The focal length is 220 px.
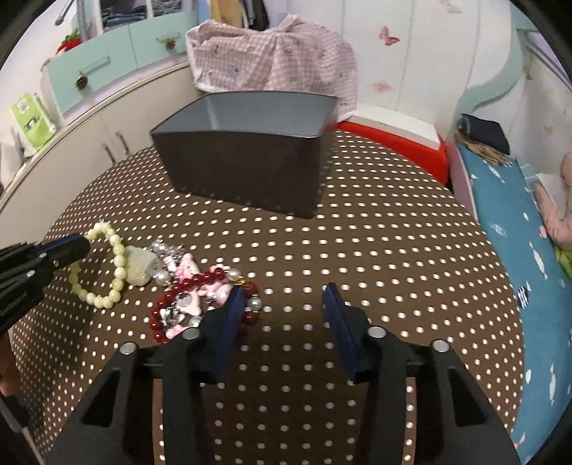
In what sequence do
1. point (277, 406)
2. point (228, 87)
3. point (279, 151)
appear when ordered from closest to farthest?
point (277, 406), point (279, 151), point (228, 87)

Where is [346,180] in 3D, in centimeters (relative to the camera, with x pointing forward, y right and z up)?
(19.4, 6.0, 5.4)

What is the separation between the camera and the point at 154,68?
2.084 feet

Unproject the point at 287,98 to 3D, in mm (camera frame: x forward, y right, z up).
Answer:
(179, 6, 132)

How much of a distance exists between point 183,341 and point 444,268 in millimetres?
173

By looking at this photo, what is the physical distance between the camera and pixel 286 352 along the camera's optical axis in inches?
4.39

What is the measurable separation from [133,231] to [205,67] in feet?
2.972

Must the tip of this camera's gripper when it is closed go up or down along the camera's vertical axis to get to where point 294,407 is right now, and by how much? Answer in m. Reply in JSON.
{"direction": "down", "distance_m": 0.053}

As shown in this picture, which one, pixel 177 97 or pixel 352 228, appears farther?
pixel 177 97

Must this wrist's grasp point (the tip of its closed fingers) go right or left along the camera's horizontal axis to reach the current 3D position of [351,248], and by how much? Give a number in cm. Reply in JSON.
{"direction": "right", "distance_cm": 4.8}

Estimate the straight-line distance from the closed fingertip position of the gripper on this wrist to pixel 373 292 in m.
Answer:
0.057

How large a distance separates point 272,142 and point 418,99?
143.0cm

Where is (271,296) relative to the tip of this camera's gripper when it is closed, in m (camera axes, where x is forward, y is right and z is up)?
(0.003, -0.008, 0.001)

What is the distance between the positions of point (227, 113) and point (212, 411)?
0.862 ft

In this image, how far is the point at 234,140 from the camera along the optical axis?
0.130 metres

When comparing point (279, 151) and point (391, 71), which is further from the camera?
point (391, 71)

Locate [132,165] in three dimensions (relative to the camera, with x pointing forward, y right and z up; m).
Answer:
(0.247, -0.209, 0.103)

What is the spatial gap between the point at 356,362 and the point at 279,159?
0.384 ft

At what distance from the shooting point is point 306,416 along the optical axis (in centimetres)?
8.8

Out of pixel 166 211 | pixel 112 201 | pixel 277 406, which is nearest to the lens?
pixel 277 406

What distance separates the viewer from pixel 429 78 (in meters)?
0.816

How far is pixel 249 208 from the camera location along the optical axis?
0.585 ft

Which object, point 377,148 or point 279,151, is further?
point 377,148

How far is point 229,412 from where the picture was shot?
9.0 cm

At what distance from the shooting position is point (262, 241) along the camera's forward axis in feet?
0.518

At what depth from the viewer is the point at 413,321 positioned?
0.115m

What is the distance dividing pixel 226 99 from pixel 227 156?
0.107 m
